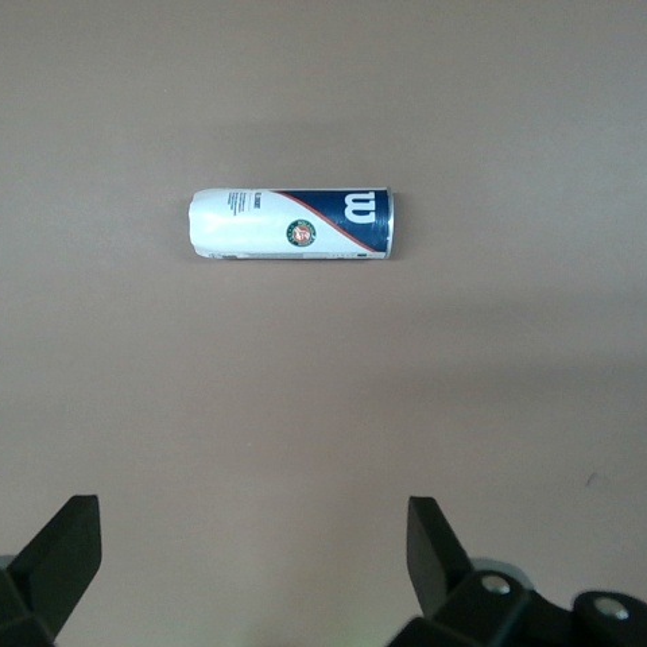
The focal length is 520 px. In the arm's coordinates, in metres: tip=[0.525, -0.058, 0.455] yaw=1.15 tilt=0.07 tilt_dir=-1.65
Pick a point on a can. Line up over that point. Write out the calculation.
Can: pixel (236, 223)
Where the gripper would land: (302, 339)
Offset right in the picture ~ -0.063 m
Offset up in the picture ~ 0.131 m
Picture right, in the arm's axes = (cos(yaw), sin(yaw)) = (cos(1.15), sin(1.15)) = (0.408, 0.913)
Picture up, in the arm's axes = (-sin(yaw), cos(yaw)) = (-0.913, 0.408)
Move = offset right * picture right + offset up * picture up = -0.063 * (0.408, 0.913) + 0.131 * (-0.913, 0.408) = (-0.145, -0.004) m
Goal = tip + move = (0.525, -0.058) + (-0.145, -0.004) = (0.380, -0.062) m
Distance to move = sqrt((-0.145)**2 + (-0.004)**2) = 0.145 m
Lined up before the move (within 0.02 m)? 0.145 >= 0.02, so no
